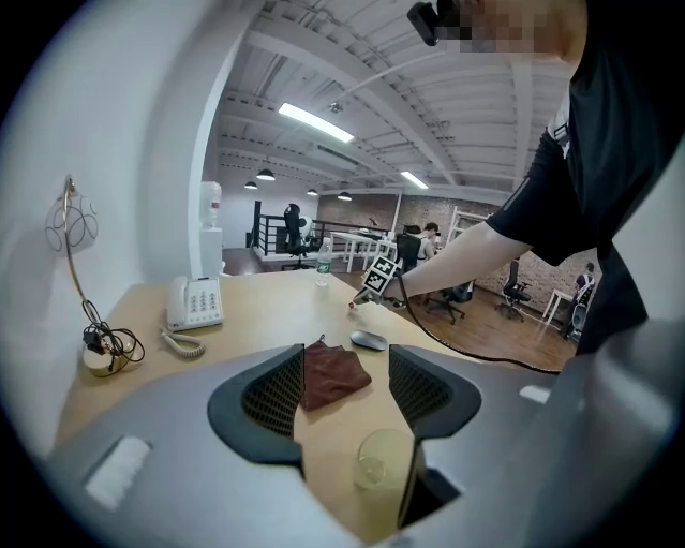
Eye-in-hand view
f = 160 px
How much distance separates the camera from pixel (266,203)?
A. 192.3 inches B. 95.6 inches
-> A
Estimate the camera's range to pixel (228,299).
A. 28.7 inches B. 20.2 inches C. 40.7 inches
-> B
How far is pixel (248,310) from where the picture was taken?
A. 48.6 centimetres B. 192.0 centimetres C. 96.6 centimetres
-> A
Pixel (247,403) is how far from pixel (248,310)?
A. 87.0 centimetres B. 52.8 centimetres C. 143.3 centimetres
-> B
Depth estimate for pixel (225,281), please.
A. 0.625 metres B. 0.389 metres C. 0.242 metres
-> A
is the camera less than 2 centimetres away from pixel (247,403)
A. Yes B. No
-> B
